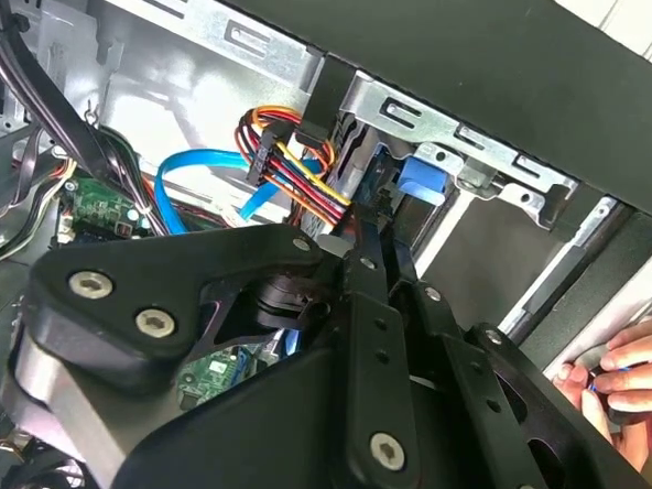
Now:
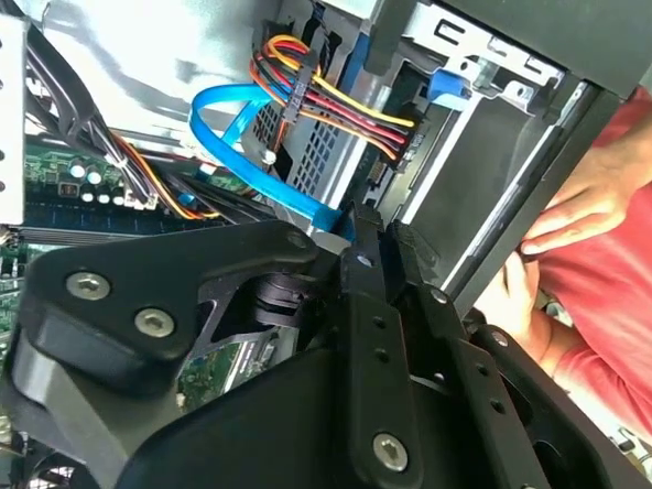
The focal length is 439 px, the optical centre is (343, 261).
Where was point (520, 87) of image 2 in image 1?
[524, 192]
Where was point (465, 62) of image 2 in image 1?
[441, 152]
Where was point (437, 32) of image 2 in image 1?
[385, 111]
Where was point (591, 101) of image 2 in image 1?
[622, 223]
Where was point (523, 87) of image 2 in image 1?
[529, 193]
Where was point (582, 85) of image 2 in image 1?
[608, 201]
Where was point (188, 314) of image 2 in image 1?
on the gripper
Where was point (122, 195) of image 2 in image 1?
hidden
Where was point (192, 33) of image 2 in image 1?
hidden
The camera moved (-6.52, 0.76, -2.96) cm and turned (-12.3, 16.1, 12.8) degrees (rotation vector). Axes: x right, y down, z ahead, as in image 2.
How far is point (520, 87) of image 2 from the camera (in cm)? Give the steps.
In image 1: (524, 192)
Lens distortion: small
With the camera's turn undone = (524, 192) rotated by (12.3, -16.1, -12.8) degrees = (369, 73)
Shift in x = 369 - 520 = -151 px
Pixels from centre = 369 - 343 = 26 px
Depth = (focal length * move right - pixels from centre * move ahead) / shift = (439 * (-6.52) - 26 * (-2.96)) / (-151) = (-2862.28 - (-76.96)) / (-151) = -2785.32 / (-151) = 18.4 cm
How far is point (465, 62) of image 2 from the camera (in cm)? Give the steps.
In image 1: (441, 152)
Lens distortion: small
With the camera's turn undone = (441, 152) rotated by (12.3, -16.1, -12.8) degrees = (280, 41)
Shift in x = 280 - 465 = -185 px
Pixels from centre = 280 - 343 = -63 px
Depth = (focal length * move right - pixels from centre * move ahead) / shift = (439 * (-6.52) - (-63) * (-2.96)) / (-185) = (-2862.28 - 186.48) / (-185) = -3048.76 / (-185) = 16.5 cm
